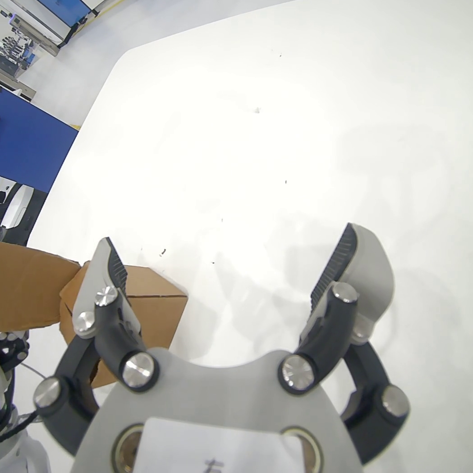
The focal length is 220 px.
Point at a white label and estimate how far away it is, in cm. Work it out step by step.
Location: (170, 445)
Edges: (139, 445), (301, 445)
Size in the image = 301 - 139 = 162 px
True size: about 3.4 cm
Distance = focal length * true size / size in the image = 220 * 3.4 / 162 = 4.6 cm
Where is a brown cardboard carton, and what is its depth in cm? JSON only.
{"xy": [158, 303], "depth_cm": 20.3}
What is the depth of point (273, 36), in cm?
28.3
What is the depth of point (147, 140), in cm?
36.5
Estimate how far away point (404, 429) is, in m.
0.123
